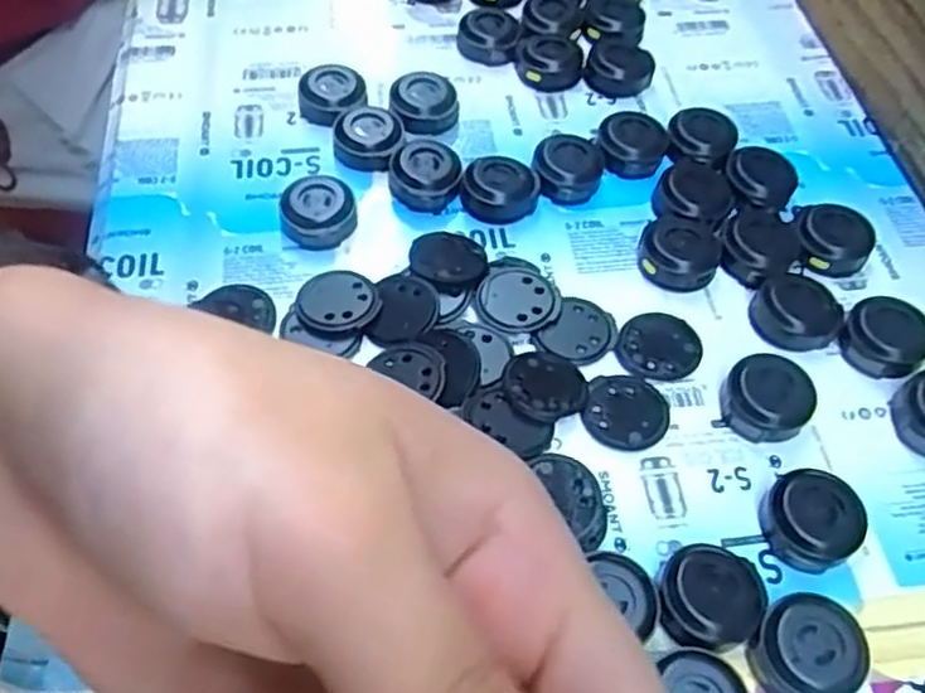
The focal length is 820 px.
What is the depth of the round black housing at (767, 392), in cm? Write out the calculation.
Edge pixels: (719, 398), (816, 398)
Actual size ≈ 3.3 cm
Apparent size = 816 - 719 = 97 px
Depth = focal length · actual size / apparent size = 820 · 3.3 / 97 = 27.9 cm
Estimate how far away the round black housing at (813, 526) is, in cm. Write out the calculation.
Edge pixels: (759, 521), (867, 521)
Actual size ≈ 3.4 cm
Apparent size = 867 - 759 = 108 px
Depth = focal length · actual size / apparent size = 820 · 3.4 / 108 = 25.8 cm
